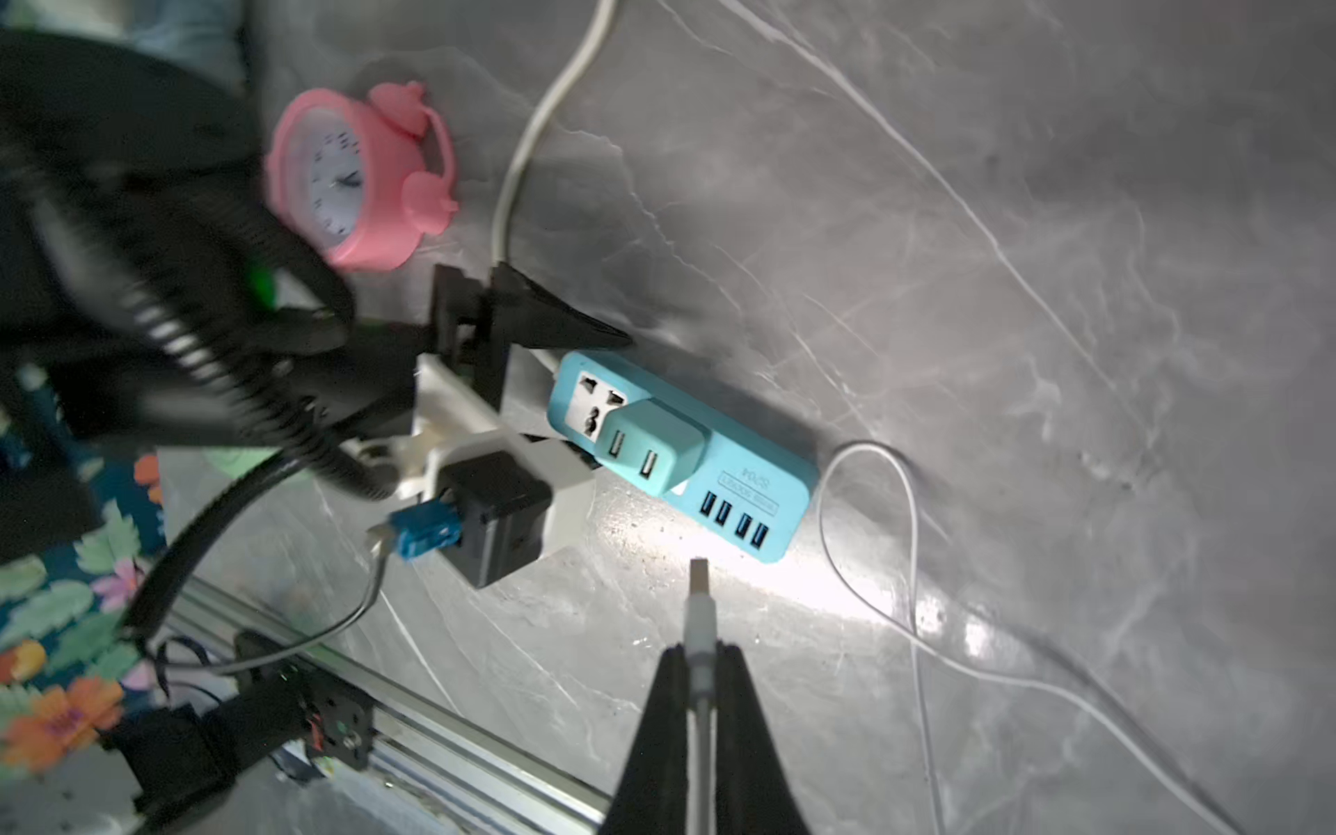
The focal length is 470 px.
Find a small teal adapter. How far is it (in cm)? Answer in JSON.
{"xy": [651, 433], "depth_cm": 21.6}
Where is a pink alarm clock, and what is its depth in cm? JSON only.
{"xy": [355, 193], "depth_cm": 31.9}
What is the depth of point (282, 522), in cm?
46.0
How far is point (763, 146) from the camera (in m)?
0.25
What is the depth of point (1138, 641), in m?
0.22
